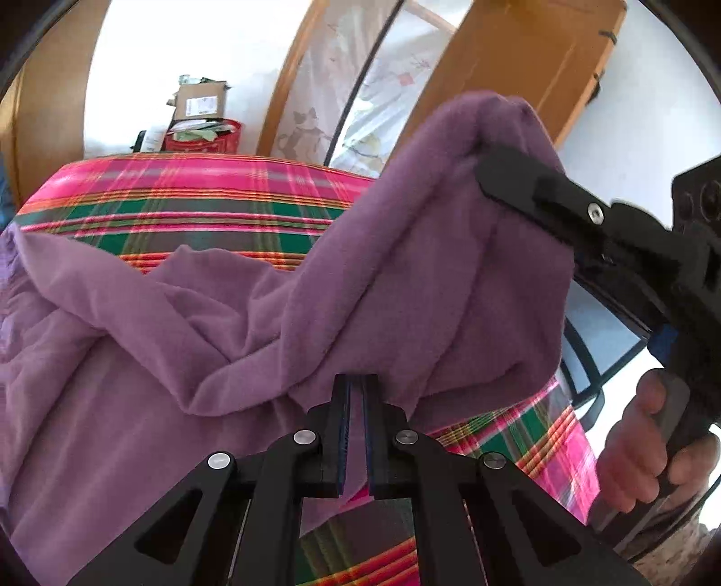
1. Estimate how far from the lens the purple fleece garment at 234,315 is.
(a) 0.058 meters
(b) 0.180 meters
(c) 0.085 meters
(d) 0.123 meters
b
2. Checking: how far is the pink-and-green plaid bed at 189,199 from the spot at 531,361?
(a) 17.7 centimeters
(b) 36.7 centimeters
b
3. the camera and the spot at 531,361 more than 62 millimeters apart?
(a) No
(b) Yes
b
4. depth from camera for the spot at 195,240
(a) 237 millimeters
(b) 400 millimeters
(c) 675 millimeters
a
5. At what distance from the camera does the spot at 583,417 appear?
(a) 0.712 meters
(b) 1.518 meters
a
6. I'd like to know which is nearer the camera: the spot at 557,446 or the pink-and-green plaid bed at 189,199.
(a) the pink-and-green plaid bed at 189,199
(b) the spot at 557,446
b
